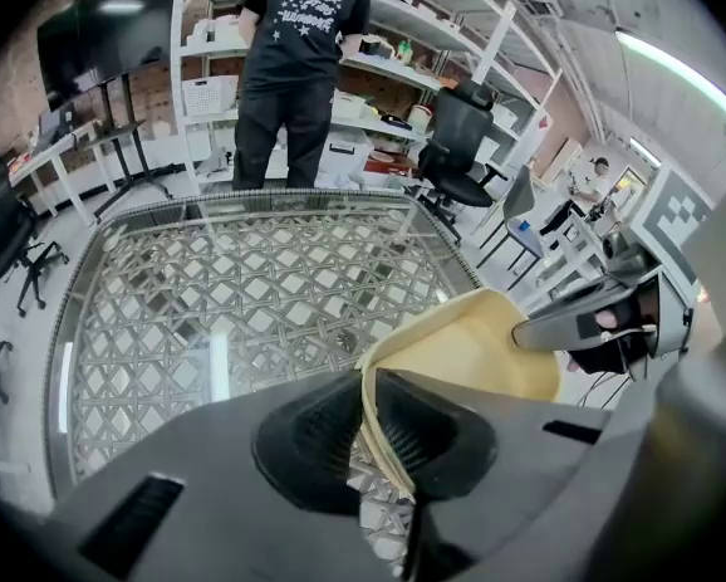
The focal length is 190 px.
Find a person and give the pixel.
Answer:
(302,60)

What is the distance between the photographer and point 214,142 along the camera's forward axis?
1.098 meters

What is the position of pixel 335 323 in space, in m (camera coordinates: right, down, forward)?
(-0.029, 0.035, 0.200)

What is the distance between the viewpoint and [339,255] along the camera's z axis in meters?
0.248

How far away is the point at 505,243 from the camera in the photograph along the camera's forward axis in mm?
1753

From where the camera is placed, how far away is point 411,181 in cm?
137.6

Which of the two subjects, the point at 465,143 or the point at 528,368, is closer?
the point at 528,368

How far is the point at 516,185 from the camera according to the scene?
96.3 cm

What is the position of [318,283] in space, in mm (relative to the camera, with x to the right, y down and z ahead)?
(-53, -9, 220)

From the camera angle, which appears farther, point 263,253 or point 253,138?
point 253,138

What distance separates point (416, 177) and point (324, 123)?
973 millimetres

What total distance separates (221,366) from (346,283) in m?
0.159

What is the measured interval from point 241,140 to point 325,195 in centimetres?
66.4

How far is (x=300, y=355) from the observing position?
0.175 metres

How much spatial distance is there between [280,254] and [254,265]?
0.035 m

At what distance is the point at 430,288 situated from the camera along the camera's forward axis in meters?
0.256

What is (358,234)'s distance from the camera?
278 mm

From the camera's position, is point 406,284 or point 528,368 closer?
point 528,368
